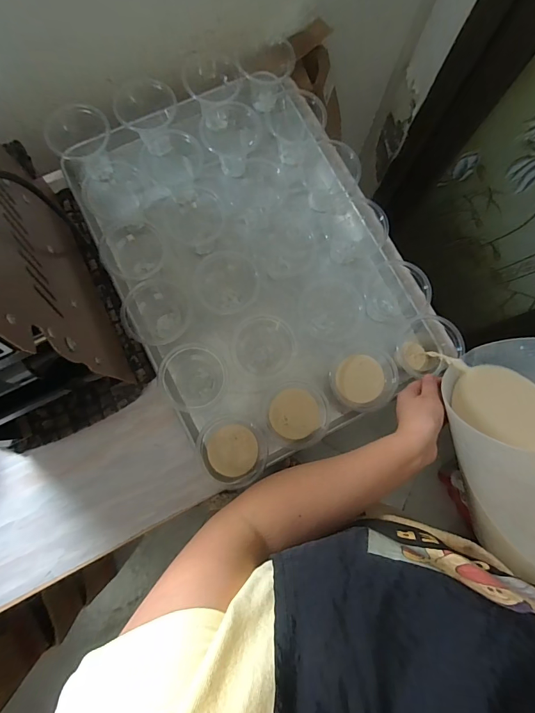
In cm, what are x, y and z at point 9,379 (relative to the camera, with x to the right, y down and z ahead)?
(-24.1, 2.2, 33.5)

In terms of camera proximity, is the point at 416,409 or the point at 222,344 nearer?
the point at 416,409

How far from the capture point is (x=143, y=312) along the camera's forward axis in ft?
1.826

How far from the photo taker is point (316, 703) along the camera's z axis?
0.505 ft

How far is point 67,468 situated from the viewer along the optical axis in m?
0.528

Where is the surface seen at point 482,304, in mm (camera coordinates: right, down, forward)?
(654, -157, 1092)

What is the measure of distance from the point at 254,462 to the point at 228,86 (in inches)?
22.74

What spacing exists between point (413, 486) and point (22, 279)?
1.332 metres

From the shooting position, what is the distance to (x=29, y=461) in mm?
529

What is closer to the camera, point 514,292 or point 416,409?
point 416,409

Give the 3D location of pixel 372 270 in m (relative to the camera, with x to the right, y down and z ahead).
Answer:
(0.173, -0.142, 0.594)

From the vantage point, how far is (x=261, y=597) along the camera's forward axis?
0.651 feet

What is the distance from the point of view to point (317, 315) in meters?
0.582

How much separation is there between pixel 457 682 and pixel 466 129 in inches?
42.27

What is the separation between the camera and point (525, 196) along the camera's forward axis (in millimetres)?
831

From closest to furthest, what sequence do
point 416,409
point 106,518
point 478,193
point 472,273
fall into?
point 416,409 < point 106,518 < point 478,193 < point 472,273

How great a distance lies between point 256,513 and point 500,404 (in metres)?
0.362

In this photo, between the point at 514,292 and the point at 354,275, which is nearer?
the point at 354,275

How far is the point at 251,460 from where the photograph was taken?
1.571ft

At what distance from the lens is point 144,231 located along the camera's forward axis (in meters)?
0.577

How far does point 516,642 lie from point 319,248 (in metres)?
0.533

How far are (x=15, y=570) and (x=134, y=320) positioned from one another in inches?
15.36

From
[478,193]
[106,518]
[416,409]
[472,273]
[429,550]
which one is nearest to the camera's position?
[429,550]
